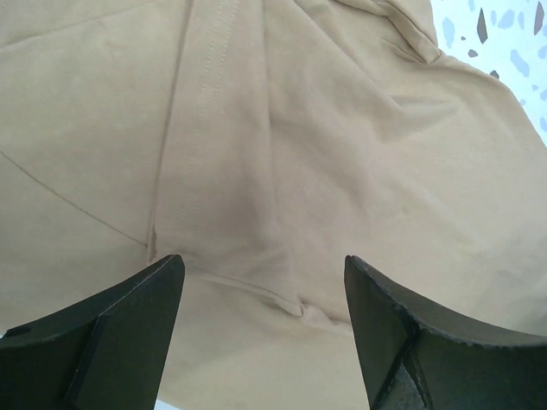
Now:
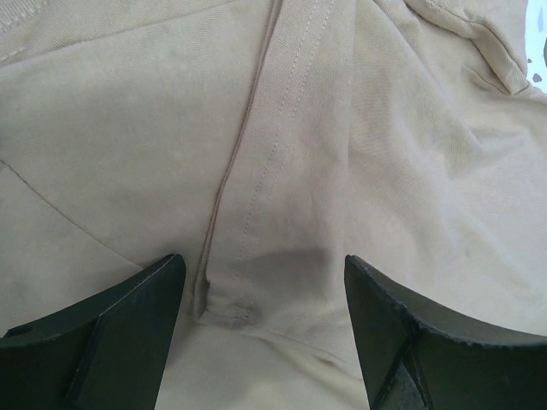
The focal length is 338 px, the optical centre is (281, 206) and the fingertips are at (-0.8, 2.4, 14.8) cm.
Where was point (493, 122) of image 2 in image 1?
[422, 90]
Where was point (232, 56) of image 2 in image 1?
[159, 43]
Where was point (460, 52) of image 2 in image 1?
[376, 28]
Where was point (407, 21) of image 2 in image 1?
[318, 3]
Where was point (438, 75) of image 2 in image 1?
[357, 49]
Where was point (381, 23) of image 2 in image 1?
[289, 8]
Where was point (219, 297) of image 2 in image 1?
[167, 246]
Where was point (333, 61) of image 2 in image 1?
[246, 43]
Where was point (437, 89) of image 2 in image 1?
[350, 62]
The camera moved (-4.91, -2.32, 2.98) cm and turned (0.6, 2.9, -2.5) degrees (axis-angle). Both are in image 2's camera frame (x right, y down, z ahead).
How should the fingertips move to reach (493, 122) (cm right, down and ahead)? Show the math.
Match in image 1: (422, 90)
Lens distortion: small
Corrected for the turn = (422, 90) rotated by (-0.6, -2.9, 2.5) degrees = (407, 102)
Shift in x = 407 − 493 = -86 px
Pixels from centre = 407 − 281 = 126 px
Depth = (focal length × move right − pixels from centre × move ahead) ÷ shift = (338 × (-4.91) − 126 × 2.98) ÷ (-86) = (-1659.58 − 375.48) ÷ (-86) = -2035.06 ÷ (-86) = 23.7 cm
Right of the camera ≈ 15.1 cm
Down from the camera ≈ -6.0 cm
From the fingertips = (right, down, depth) − fingertips = (15.1, -6.0, 23.7) − (-0.8, 2.4, 14.8) = (15.9, -8.4, 8.9) cm
If I closed now, would that point be between the fingertips? no
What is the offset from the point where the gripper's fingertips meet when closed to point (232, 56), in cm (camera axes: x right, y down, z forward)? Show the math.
Match in image 1: (159, 43)
Lens distortion: small
Corrected for the turn = (159, 43) rotated by (-0.6, -2.9, 2.5) degrees = (147, 39)
Shift in x = 147 − 232 = -85 px
Pixels from centre = 147 − 281 = -134 px
Depth = (focal length × move right − pixels from centre × move ahead) ÷ shift = (338 × (-4.91) − (-134) × 2.98) ÷ (-85) = (-1659.58 − (-399.32)) ÷ (-85) = -1260.26 ÷ (-85) = 14.8 cm
Right of the camera = (x − centre x) × depth ÷ focal length = (232 − 281) × 14.8 ÷ 338 = -2.1 cm
Down from the camera = (y − centre y) × depth ÷ focal length = (56 − 206) × 14.8 ÷ 338 = -6.6 cm
From the fingertips = (right, down, depth) − fingertips = (-2.1, -6.6, 14.8) − (-0.8, 2.4, 14.8) = (-1.3, -9.0, 0.0) cm
If I closed now, would that point be between the fingertips? no
